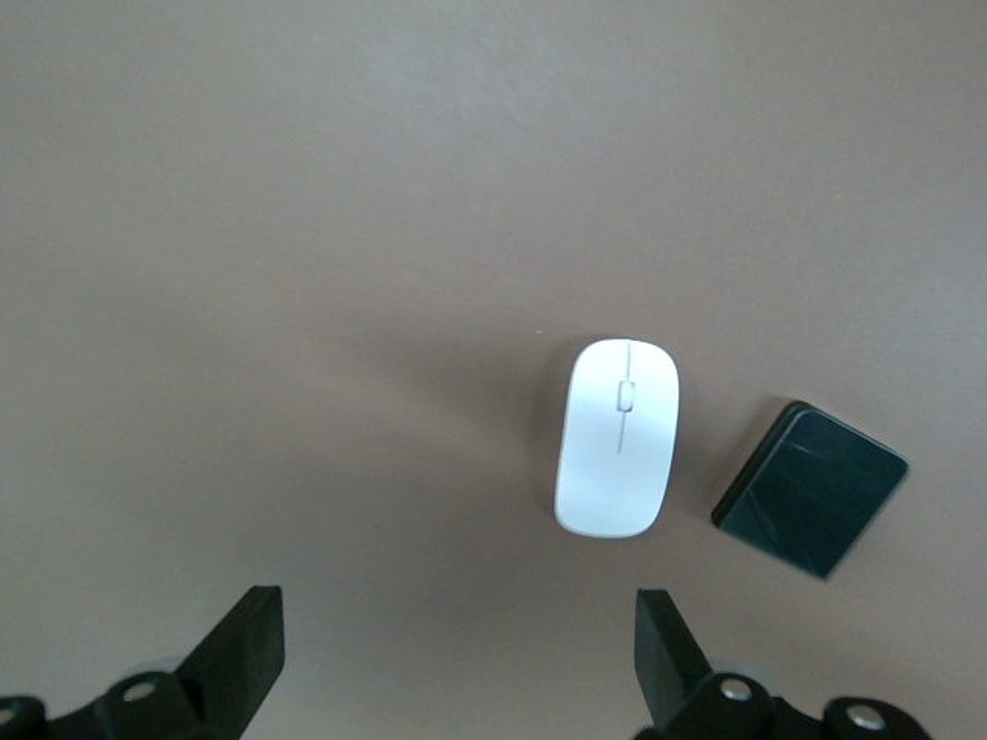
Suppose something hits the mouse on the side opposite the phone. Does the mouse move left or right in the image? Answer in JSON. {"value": "right"}
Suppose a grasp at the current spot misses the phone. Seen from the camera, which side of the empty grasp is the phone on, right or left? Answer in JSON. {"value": "right"}
